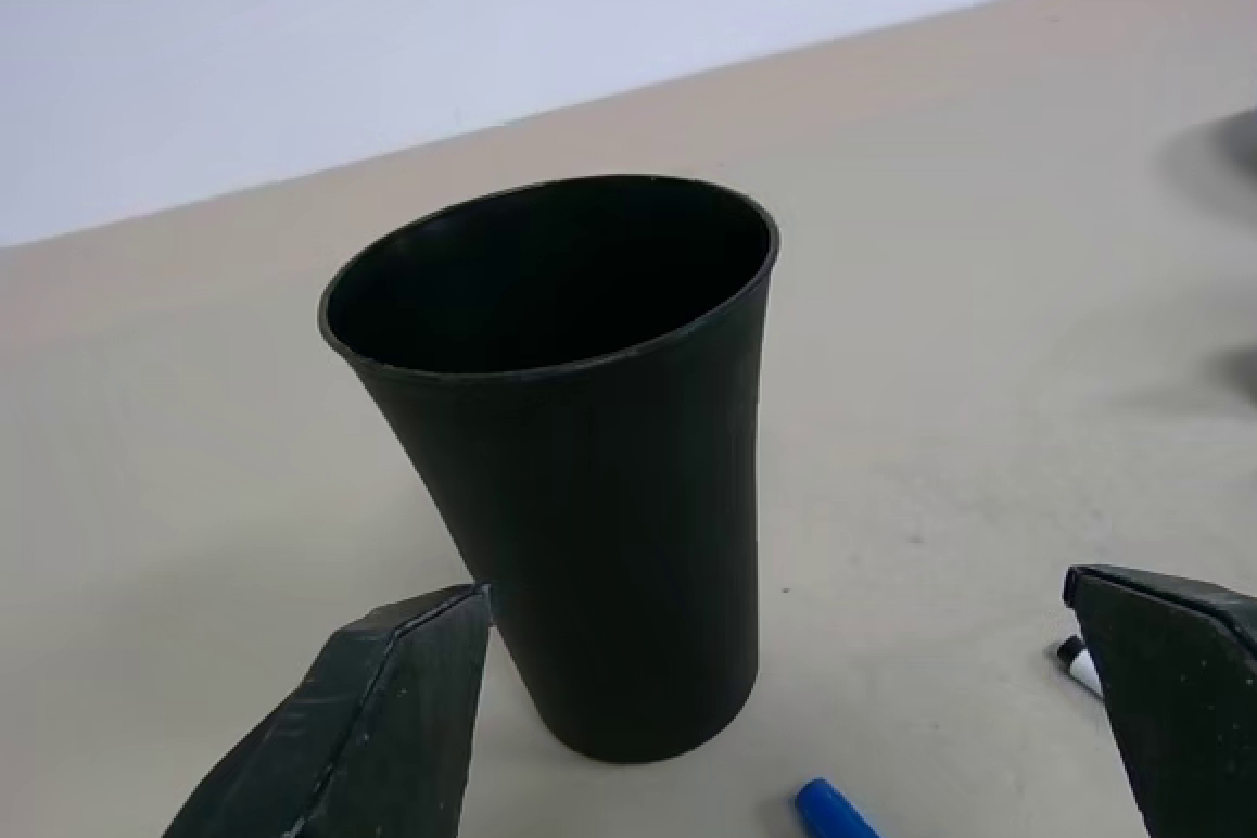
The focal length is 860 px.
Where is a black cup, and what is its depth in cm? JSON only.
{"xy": [624, 472], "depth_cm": 14.2}
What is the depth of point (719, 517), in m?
0.164
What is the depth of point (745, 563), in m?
0.185
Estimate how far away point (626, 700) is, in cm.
18.5
